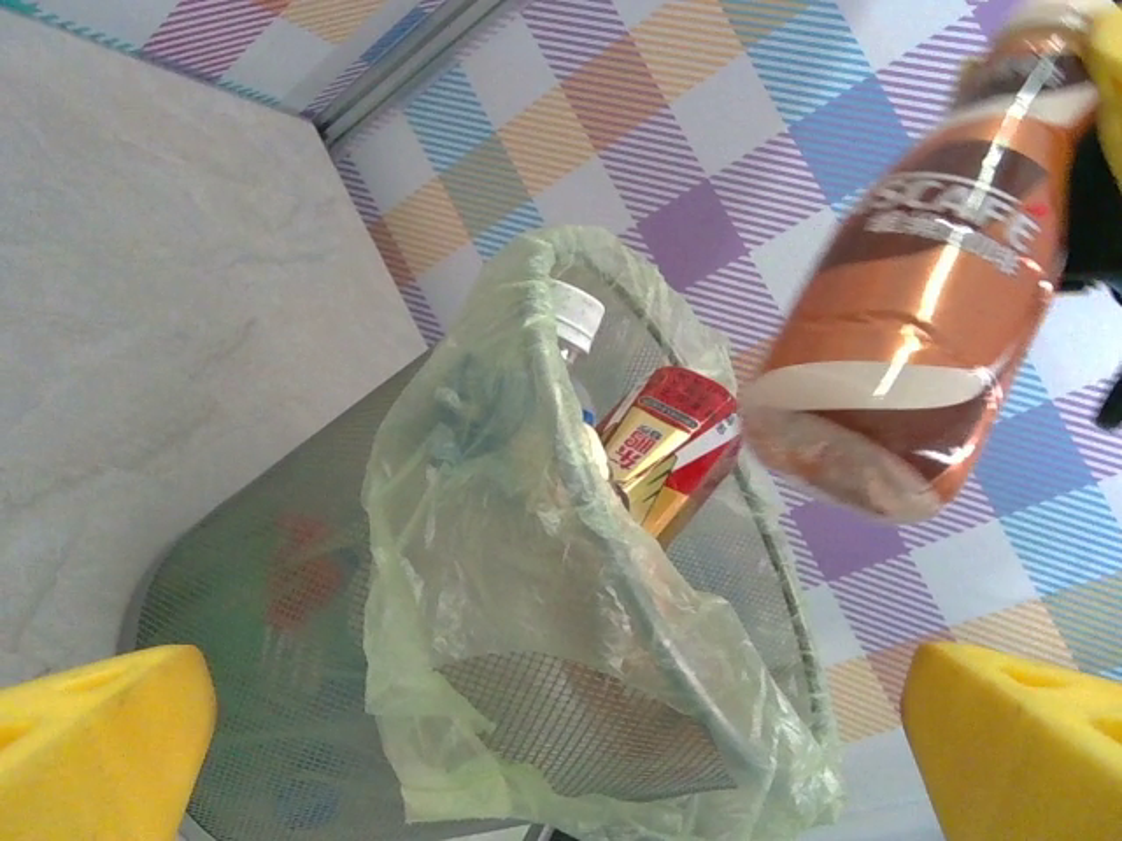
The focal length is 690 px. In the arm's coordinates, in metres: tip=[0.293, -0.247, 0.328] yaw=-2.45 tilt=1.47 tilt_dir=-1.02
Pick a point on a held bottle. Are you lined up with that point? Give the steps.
Held bottle: pixel (930, 333)
Spot straight below the gripper: left of the picture
Gap right in the picture ~ 0.045 m
Gap up in the picture ~ 0.085 m
Picture right, in the arm's axes = (cos(yaw), sin(yaw)) = (cos(-2.45), sin(-2.45)) = (-0.770, -0.638)
Picture up, in the arm's axes = (-sin(yaw), cos(yaw)) = (0.638, -0.770)
Move = gap right * picture right + gap up * picture up = 0.045 * (-0.770, -0.638) + 0.085 * (0.638, -0.770) = (0.020, -0.094) m
New position = tip + move = (0.293, -0.247) + (0.020, -0.094) = (0.313, -0.341) m
Distance to move = sqrt(0.020**2 + (-0.094)**2) = 0.096 m
Lined up (within 0.02 m)? 0.096 >= 0.02, so no
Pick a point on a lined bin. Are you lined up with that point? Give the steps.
Lined bin: pixel (526, 579)
Spot straight below the gripper: left of the picture
Gap right in the picture ~ 0.061 m
Gap up in the picture ~ 0.091 m
Picture right, in the arm's axes = (cos(yaw), sin(yaw)) = (cos(-2.45), sin(-2.45)) = (-0.770, -0.638)
Picture up, in the arm's axes = (-sin(yaw), cos(yaw)) = (0.638, -0.770)
Move = gap right * picture right + gap up * picture up = 0.061 * (-0.770, -0.638) + 0.091 * (0.638, -0.770) = (0.011, -0.109) m
New position = tip + move = (0.293, -0.247) + (0.011, -0.109) = (0.304, -0.356) m
Distance to move = sqrt(0.011**2 + (-0.109)**2) = 0.110 m
Lined up (within 0.02 m)? 0.110 >= 0.02, so no
